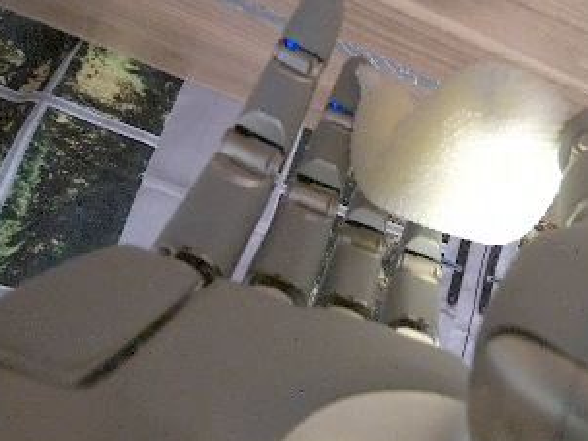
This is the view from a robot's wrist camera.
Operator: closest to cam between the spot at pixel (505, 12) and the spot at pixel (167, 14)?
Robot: the spot at pixel (505, 12)
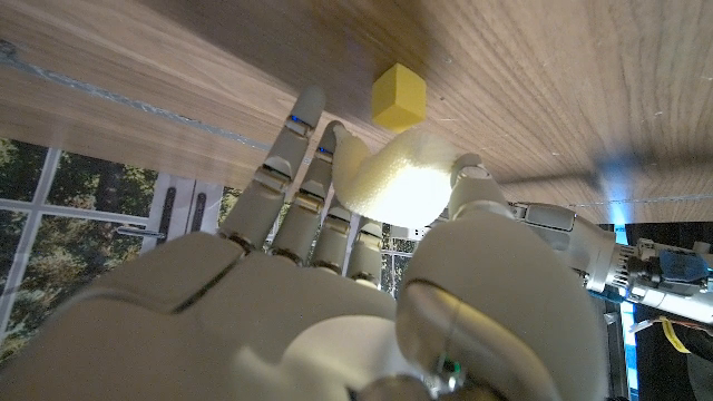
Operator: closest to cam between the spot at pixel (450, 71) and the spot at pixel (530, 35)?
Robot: the spot at pixel (530, 35)
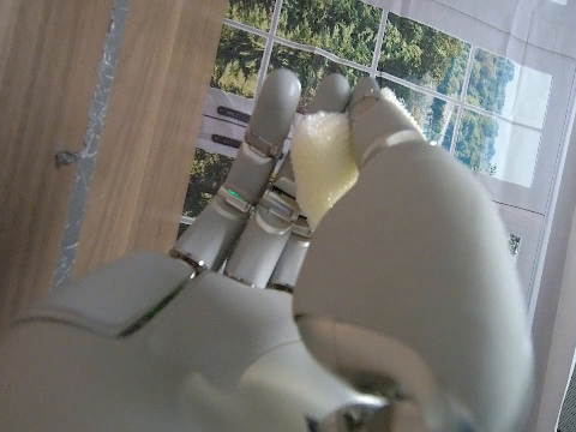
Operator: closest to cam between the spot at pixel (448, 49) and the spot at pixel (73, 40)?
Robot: the spot at pixel (73, 40)
